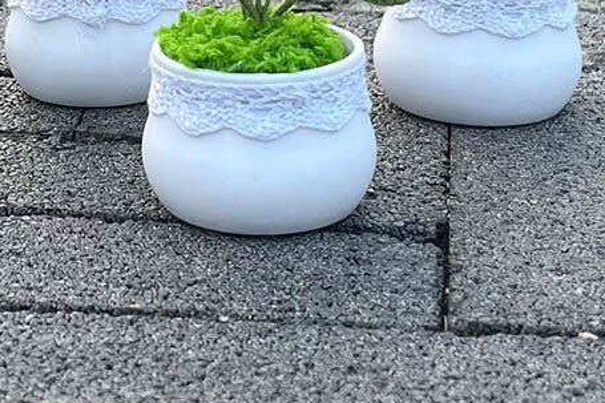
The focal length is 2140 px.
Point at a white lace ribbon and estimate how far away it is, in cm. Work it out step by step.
Position in the image: (257, 100)
Edges: (148, 100), (368, 100)
Apparent size = 368 − 148 = 220 px
Real size ≈ 5.9 cm
Distance = focal length × real size ÷ apparent size = 2140 × 5.9 ÷ 220 = 57.4 cm
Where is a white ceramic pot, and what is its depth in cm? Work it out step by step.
Position in the image: (259, 144)
Edges: (142, 149), (374, 141)
Apparent size = √((374 − 142)² + (149 − 141)²) = 232 px
Real size ≈ 6.3 cm
Distance = focal length × real size ÷ apparent size = 2140 × 6.3 ÷ 232 = 58.1 cm
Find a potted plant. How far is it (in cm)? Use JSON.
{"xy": [267, 53], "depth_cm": 58.1}
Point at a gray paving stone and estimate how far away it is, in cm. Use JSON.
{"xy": [33, 261], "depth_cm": 57.7}
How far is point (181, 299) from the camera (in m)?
0.555
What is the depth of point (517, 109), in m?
0.651
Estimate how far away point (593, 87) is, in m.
0.691
